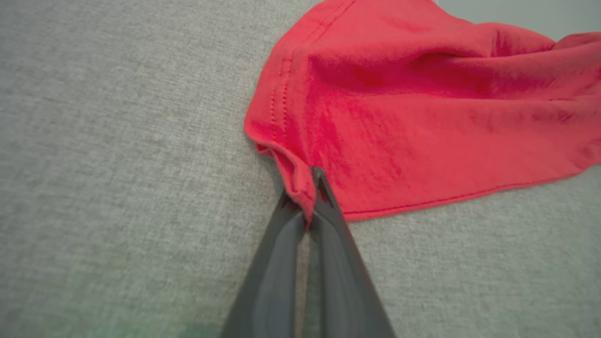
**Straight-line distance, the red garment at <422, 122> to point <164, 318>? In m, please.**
0.131

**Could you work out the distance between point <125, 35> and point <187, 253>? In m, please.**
0.108

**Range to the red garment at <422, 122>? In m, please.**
0.116

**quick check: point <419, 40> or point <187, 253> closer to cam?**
point <187, 253>

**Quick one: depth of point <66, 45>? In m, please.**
0.095

